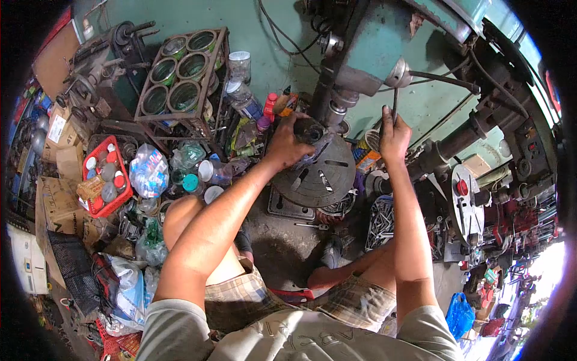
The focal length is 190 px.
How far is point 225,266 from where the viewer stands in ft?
1.354

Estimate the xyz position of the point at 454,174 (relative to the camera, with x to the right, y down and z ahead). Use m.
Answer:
(0.624, -0.044, 0.479)

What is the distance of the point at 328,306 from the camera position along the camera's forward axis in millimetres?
438

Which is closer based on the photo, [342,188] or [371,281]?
[371,281]

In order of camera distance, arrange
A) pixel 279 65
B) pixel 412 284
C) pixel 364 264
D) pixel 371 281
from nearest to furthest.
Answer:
pixel 412 284 → pixel 371 281 → pixel 364 264 → pixel 279 65

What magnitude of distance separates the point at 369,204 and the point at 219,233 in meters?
0.853

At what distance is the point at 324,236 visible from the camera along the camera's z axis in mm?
884

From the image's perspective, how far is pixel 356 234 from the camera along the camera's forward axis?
897 mm

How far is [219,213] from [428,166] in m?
0.764

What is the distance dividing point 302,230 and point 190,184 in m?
0.550

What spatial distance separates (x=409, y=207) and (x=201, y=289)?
1.368 feet

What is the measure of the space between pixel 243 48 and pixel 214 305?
93.1 cm

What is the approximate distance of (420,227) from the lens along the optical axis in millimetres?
312

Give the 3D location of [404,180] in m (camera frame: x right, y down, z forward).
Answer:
(0.248, -0.012, 0.338)

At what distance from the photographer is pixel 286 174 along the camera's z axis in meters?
0.514

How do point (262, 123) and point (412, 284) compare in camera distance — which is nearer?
point (412, 284)

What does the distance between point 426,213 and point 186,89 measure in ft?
4.426

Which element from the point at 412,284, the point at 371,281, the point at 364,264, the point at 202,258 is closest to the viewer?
the point at 202,258

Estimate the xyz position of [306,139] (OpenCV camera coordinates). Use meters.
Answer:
(0.042, -0.110, 0.420)

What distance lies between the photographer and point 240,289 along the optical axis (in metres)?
0.364

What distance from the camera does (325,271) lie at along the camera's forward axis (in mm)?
706

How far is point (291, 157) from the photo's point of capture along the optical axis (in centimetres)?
39.1

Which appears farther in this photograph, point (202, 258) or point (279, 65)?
point (279, 65)
